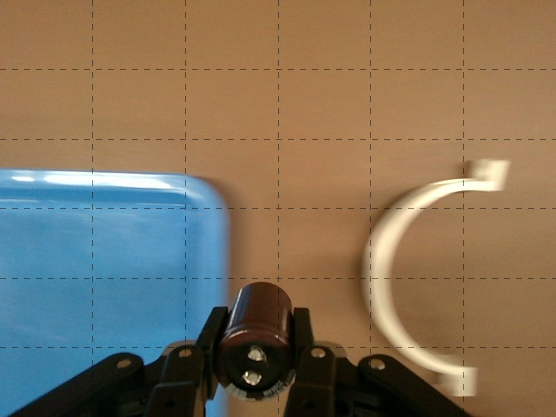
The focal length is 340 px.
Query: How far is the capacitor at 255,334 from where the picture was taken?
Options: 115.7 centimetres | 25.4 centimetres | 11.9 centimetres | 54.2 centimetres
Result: 11.9 centimetres
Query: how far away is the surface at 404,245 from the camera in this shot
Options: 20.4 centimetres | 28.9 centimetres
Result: 28.9 centimetres
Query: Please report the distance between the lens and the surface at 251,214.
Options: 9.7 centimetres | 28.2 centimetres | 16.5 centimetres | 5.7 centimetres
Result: 28.2 centimetres
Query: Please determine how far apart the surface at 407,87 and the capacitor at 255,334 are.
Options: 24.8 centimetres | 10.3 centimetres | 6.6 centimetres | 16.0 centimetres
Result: 24.8 centimetres
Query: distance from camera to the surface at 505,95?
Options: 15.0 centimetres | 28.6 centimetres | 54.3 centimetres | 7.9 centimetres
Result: 28.6 centimetres
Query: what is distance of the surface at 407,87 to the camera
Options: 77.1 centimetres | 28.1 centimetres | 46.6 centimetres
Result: 28.1 centimetres
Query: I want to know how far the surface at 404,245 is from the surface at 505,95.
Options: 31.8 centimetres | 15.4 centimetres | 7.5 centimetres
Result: 15.4 centimetres
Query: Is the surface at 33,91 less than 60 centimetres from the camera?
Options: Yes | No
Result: Yes
